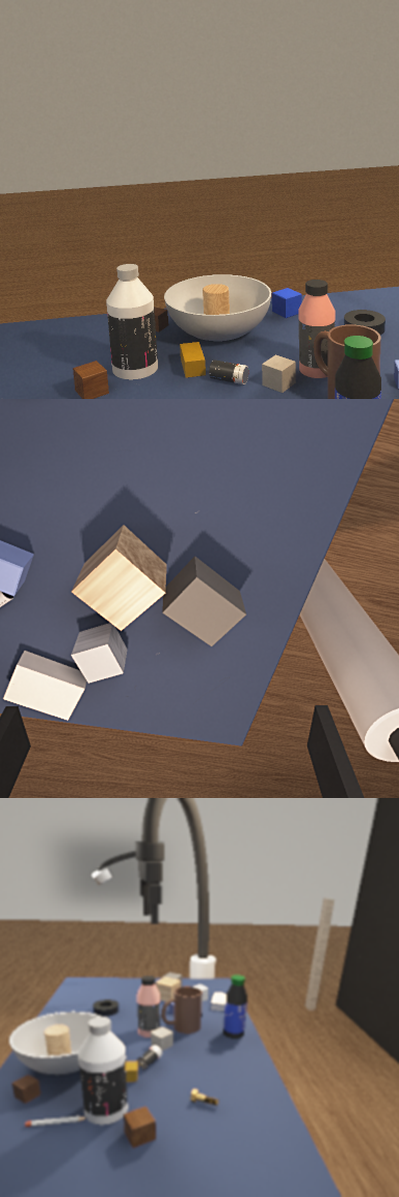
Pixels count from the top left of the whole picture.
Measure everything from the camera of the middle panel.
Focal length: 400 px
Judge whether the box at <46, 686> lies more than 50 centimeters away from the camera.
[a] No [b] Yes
[a]
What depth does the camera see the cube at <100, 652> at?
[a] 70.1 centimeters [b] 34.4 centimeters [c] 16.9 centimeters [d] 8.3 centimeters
[b]
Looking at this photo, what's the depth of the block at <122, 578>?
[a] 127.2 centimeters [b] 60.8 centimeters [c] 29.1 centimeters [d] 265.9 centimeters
[c]
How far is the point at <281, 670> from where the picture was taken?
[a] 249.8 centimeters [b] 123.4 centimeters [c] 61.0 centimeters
[b]
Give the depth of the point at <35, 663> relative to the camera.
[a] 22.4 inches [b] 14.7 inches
[b]
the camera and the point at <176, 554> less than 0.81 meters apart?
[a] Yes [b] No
[a]
